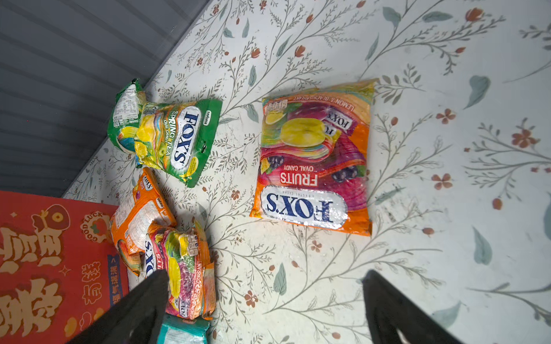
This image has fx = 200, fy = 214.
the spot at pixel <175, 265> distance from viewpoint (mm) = 257
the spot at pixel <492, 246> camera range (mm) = 160
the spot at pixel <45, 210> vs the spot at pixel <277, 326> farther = spot at pixel <45, 210>
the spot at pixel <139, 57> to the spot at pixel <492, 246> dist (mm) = 602
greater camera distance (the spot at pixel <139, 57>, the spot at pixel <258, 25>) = spot at pixel <139, 57>
